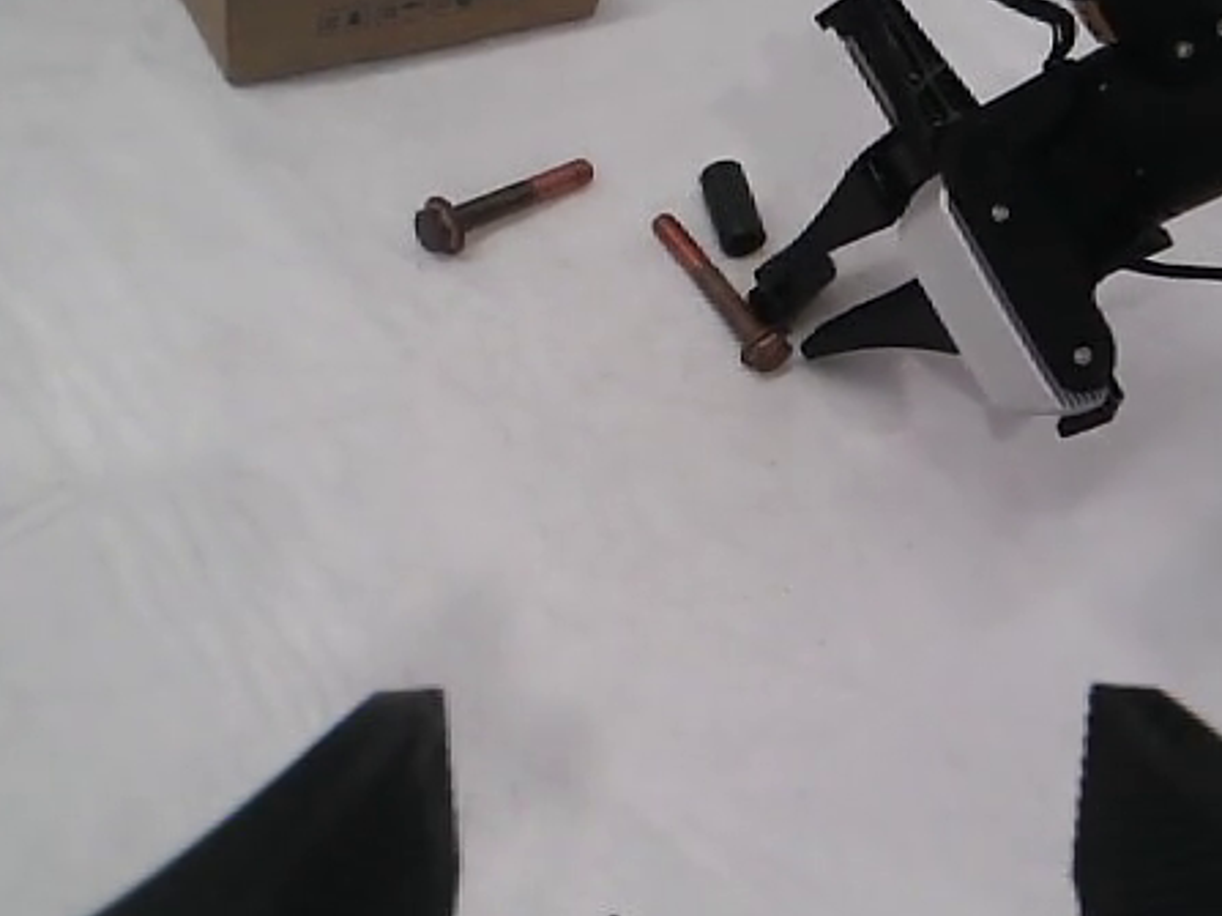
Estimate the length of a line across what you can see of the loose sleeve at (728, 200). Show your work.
Actual span ≈ 3.9 cm
Edge pixels: (716, 162), (747, 255)
Span in pixels = √((747 - 716)² + (255 - 162)²) = 98 px
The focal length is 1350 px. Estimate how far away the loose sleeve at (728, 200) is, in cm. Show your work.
Distance = focal length · actual span / span in pixels = 1350 · 3.9 / 98 = 53.7 cm
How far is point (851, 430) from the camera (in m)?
0.498
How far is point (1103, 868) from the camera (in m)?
0.112
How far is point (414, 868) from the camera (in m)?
0.106
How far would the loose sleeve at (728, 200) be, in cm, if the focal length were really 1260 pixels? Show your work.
Distance = focal length · actual span / span in pixels = 1260 · 3.9 / 98 = 50.1 cm
